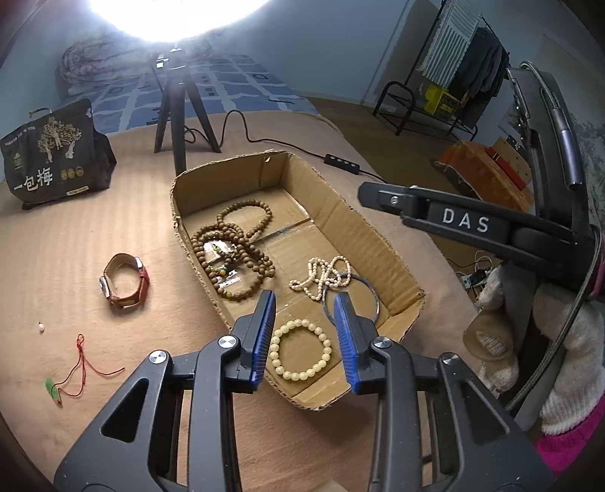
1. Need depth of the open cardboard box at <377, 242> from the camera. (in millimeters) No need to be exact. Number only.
251
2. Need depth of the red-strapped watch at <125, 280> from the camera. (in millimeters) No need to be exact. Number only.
200
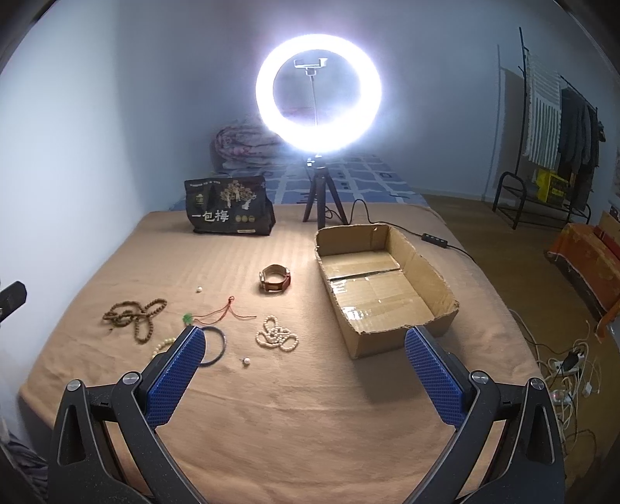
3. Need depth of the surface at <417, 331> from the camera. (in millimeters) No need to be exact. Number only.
97
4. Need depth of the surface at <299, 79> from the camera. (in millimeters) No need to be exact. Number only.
397
